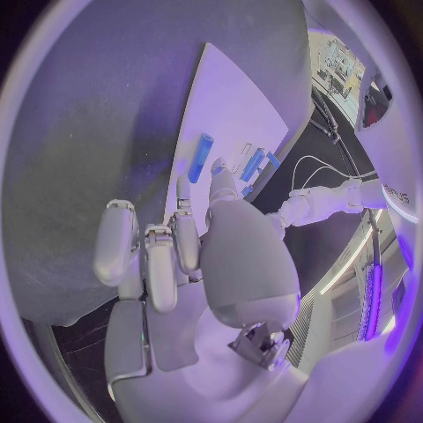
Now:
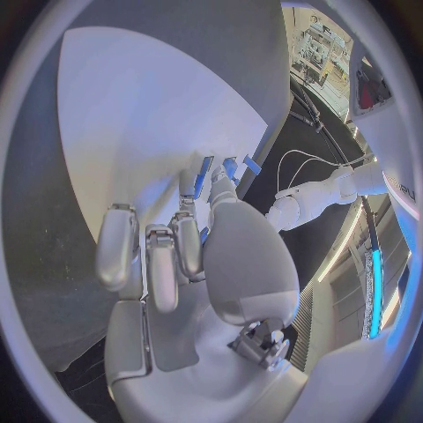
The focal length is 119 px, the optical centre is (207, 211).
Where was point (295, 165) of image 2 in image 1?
[310, 169]
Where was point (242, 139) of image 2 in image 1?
[269, 137]
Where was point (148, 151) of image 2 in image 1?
[223, 128]
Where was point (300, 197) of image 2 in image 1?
[311, 198]
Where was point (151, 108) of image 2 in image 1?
[231, 106]
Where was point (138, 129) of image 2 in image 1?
[223, 114]
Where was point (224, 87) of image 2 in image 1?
[265, 100]
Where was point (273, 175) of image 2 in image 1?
[289, 176]
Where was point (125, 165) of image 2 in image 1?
[211, 132]
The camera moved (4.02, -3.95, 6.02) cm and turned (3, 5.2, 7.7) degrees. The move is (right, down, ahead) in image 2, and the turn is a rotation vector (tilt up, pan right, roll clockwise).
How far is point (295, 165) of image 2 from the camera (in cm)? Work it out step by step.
Same point in image 1: (310, 169)
Lens distortion: too large to triangulate
Depth ≈ 59.6 cm
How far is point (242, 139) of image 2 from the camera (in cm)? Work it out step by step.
Same point in image 1: (269, 137)
Lens distortion: too large to triangulate
Depth ≈ 20.3 cm
